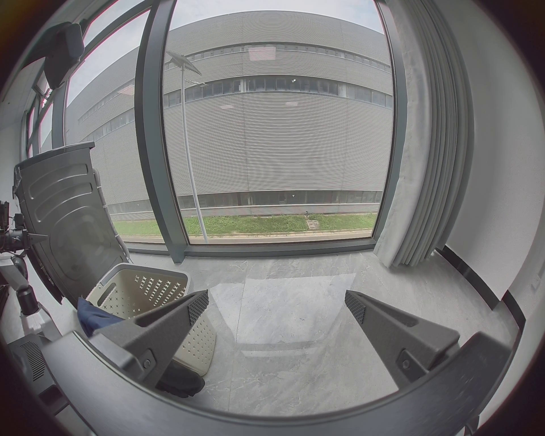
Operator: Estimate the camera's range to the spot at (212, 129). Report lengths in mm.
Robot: About 694 mm
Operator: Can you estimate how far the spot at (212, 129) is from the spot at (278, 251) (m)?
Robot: About 0.837 m
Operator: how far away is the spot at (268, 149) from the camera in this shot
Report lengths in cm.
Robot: About 75.9 cm
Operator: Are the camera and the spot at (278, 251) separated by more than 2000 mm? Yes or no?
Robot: No
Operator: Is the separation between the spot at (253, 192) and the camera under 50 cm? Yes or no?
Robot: No
